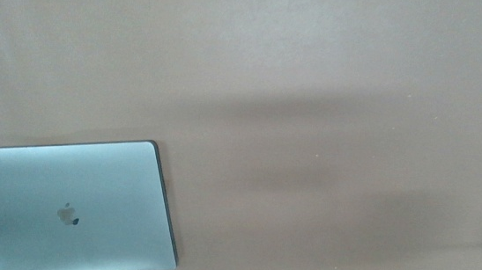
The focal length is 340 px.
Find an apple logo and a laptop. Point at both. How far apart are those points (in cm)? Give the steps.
Apple logo: pixel (65, 213), depth ≈ 51.3 cm
Laptop: pixel (85, 209), depth ≈ 51.0 cm
Difference in the image plane ≈ 3.2 cm
Depth difference = 51.3 - 51.0 = 0.3 cm
Total distance = √(difference in the image plane² + depth difference²) = √(3.2² + 0.3²) = 3.2 cm
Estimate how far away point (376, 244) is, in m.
0.534
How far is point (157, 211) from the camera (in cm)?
51.1
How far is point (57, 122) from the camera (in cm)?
47.7
